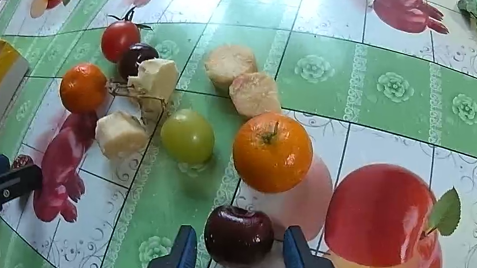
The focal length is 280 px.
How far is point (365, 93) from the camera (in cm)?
14.3
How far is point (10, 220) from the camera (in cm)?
17.5
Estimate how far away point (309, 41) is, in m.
0.16
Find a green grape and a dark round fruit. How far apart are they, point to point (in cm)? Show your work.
Green grape: at (187, 136), depth ≈ 13.6 cm
Dark round fruit: at (137, 53), depth ≈ 16.4 cm
Offset in the image plane ≈ 7.0 cm
Depth offset = 16.4 - 13.6 = 2.8 cm
Total distance = √(offset in the image plane² + depth offset²) = √(7.0² + 2.8²) = 7.5 cm
